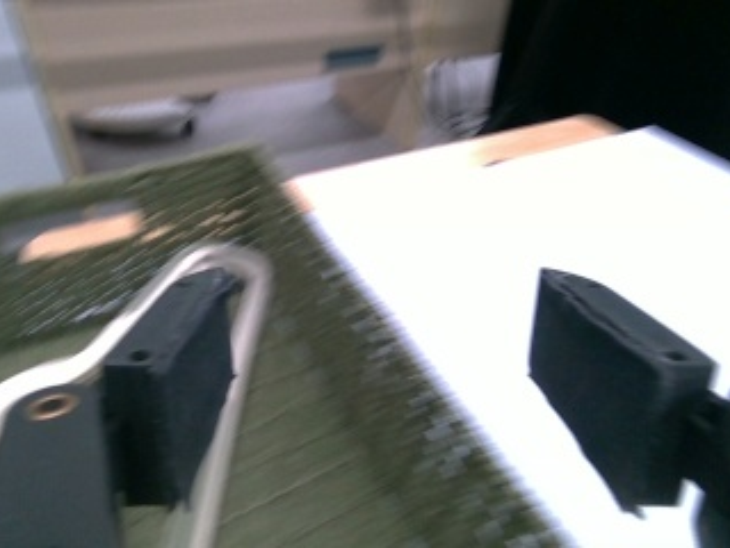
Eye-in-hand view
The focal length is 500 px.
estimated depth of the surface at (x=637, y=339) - 77 mm
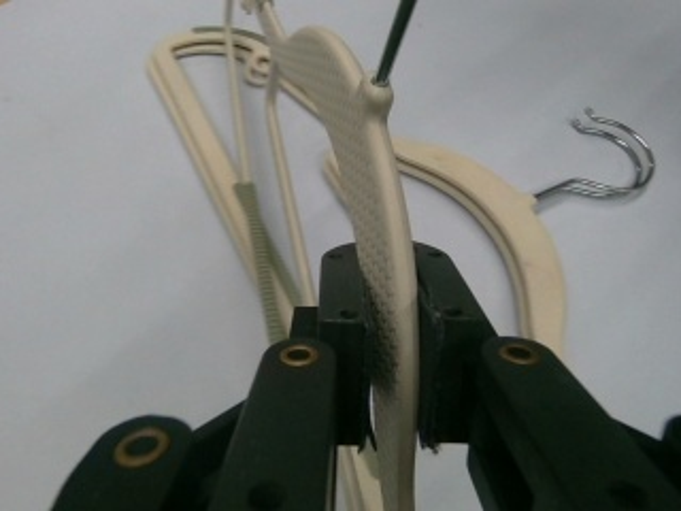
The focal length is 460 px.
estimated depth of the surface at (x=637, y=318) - 203 mm
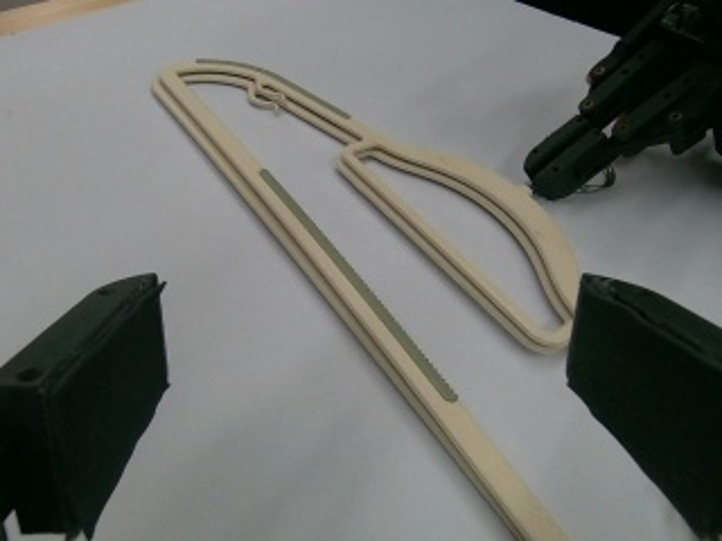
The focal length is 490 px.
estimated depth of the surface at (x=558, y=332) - 216 mm
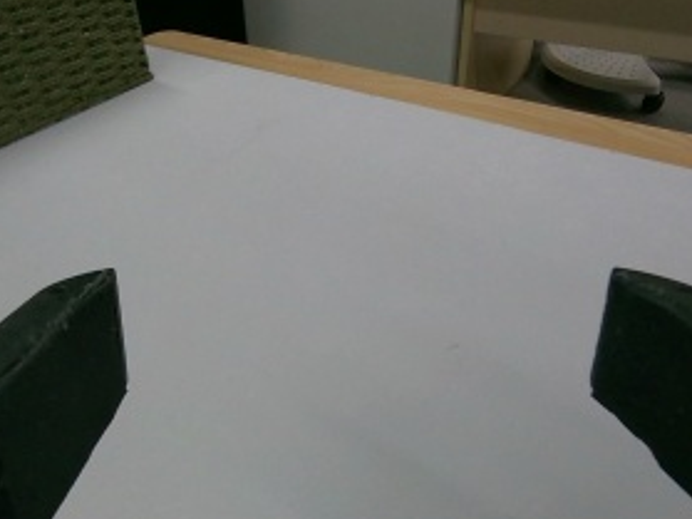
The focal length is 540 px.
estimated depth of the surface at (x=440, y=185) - 363 mm
